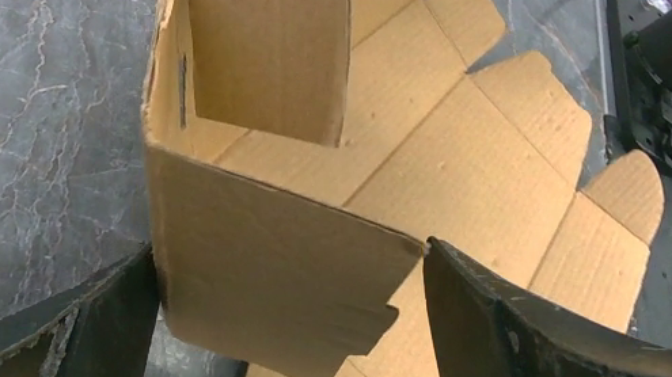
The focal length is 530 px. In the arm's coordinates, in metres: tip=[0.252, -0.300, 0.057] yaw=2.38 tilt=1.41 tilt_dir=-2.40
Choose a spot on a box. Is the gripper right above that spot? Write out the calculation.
Box: at (264, 37)
Spot straight below the gripper: (239, 306)
Error right in the image: about -0.028 m (as if seen from straight overhead; perspective puts the point's pixel right of the landing spot)
Error up in the image: about 0.022 m
Image right, in the arm's axes = (cos(yaw), sin(yaw)) = (cos(2.38), sin(2.38)) = (-0.724, 0.690)
Image up, in the arm's axes = (-sin(yaw), cos(yaw)) = (-0.690, -0.724)
Move = error right * image right + error up * image up = -0.028 * (-0.724, 0.690) + 0.022 * (-0.690, -0.724) = (0.005, -0.035) m
New position = tip + move = (0.252, -0.300) + (0.005, -0.035) = (0.257, -0.335) m
Length of the move = sqrt(0.005^2 + (-0.035)^2) = 0.035 m
Lined up (within 0.02 m)? 0.035 >= 0.02, so no
